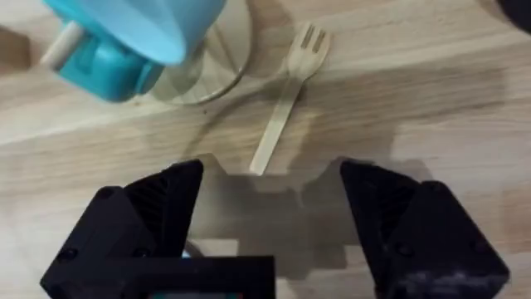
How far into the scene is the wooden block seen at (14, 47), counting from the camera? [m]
0.23 m.
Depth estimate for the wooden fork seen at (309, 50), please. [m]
0.22 m.
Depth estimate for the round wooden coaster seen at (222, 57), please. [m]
0.22 m.
